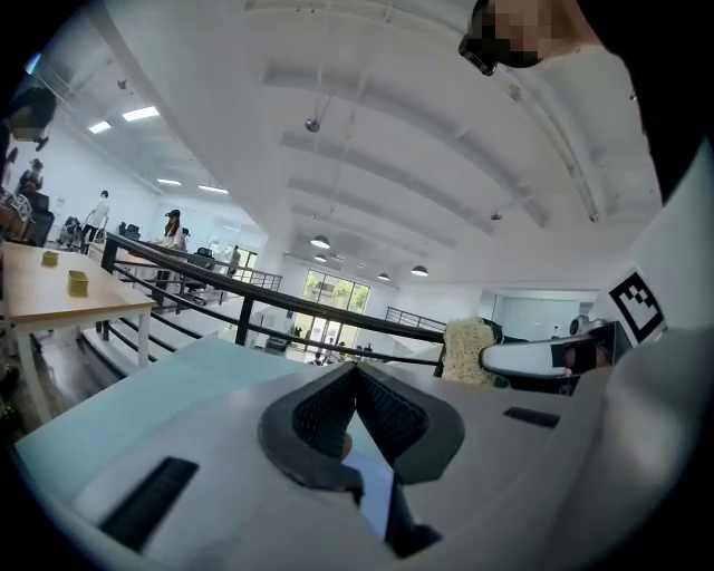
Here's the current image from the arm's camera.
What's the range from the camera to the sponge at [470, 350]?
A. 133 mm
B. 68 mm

A

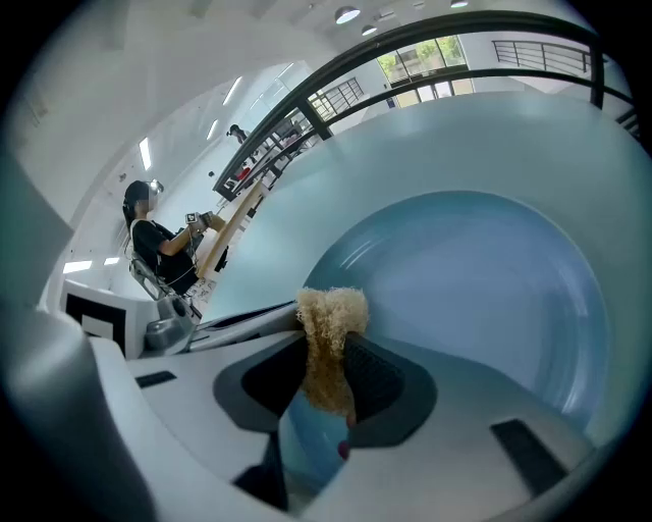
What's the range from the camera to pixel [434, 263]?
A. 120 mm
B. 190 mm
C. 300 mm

A

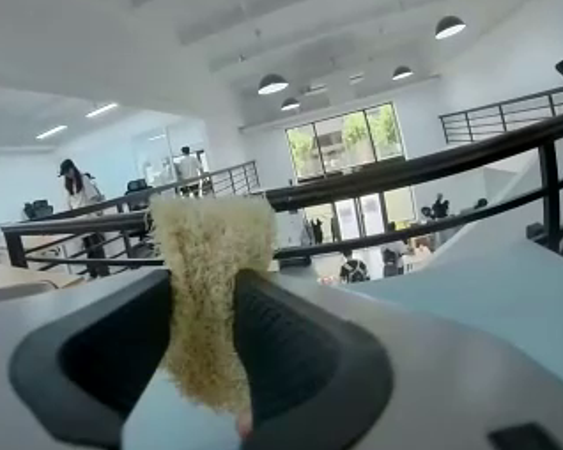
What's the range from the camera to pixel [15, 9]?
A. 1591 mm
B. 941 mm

B

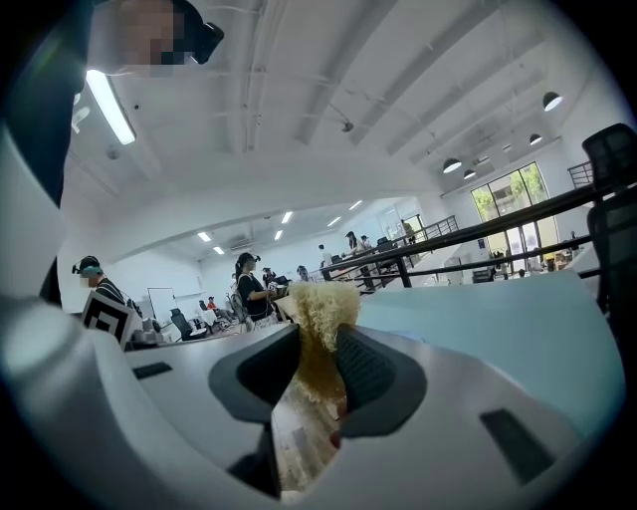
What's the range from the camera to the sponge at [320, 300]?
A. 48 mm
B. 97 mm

B

